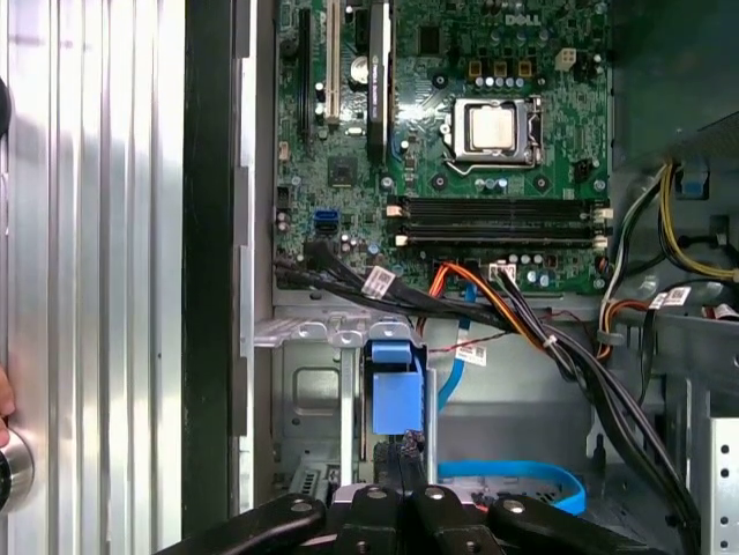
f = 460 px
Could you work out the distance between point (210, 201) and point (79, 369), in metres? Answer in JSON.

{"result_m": 0.259}

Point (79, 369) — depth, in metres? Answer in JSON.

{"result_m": 0.352}

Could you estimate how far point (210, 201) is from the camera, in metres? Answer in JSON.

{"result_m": 0.177}

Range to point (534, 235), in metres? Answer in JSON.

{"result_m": 0.327}

